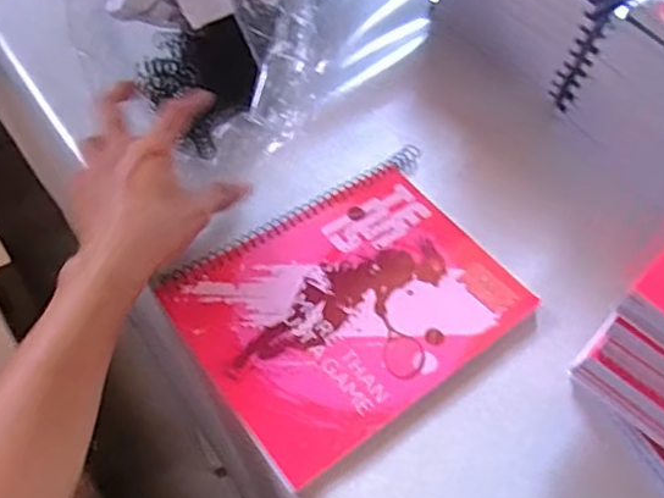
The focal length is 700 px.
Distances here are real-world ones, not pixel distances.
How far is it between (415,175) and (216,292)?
0.575 feet

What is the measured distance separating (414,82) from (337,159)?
0.461ft

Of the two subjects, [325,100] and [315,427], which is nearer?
[315,427]

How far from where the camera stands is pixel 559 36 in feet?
1.785

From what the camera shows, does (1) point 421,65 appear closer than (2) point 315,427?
No

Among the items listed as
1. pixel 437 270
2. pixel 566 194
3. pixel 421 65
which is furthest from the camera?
pixel 421 65

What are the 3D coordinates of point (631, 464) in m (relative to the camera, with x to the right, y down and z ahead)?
(0.168, 0.120, 0.401)

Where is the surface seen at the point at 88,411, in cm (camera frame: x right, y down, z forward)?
(-12.2, 8.1, 35.4)

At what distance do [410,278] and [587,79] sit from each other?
0.221 m

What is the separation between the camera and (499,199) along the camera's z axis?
1.713 feet

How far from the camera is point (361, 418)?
1.310 feet

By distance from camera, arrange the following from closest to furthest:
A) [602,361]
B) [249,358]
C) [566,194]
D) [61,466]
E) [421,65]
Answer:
[61,466] < [602,361] < [249,358] < [566,194] < [421,65]

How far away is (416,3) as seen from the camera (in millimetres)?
633

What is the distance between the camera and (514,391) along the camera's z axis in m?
0.425

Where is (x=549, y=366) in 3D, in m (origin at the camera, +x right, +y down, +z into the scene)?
(0.135, 0.072, 0.437)

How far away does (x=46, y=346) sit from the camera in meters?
0.352

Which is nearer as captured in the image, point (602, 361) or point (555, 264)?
point (602, 361)

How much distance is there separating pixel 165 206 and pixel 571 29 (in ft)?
1.126

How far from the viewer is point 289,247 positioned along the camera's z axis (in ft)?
1.511

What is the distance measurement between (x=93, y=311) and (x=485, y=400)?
228mm

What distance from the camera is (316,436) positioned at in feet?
1.283

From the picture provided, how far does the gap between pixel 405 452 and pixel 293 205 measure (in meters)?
0.182

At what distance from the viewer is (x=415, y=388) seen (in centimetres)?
41.3
